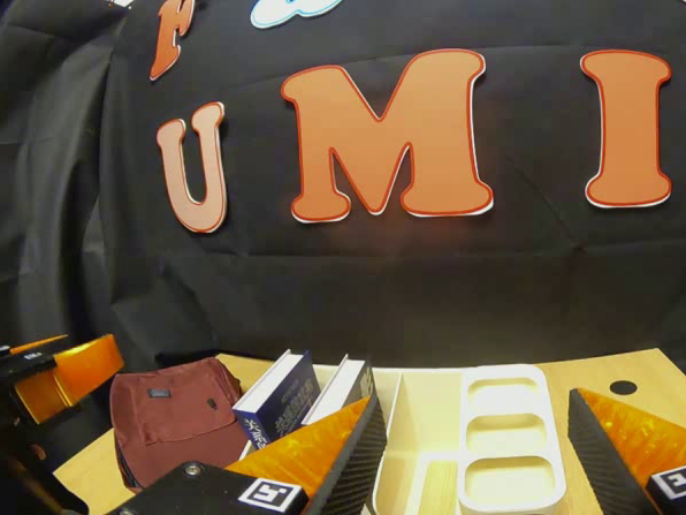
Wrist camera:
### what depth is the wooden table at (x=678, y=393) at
I'd say 389 mm.

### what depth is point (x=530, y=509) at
I'd say 226 mm.

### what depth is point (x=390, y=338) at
I'd say 722 mm.

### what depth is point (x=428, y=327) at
I'd say 681 mm.

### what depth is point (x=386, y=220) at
I'd say 624 mm.

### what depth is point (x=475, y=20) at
I'd say 451 mm.

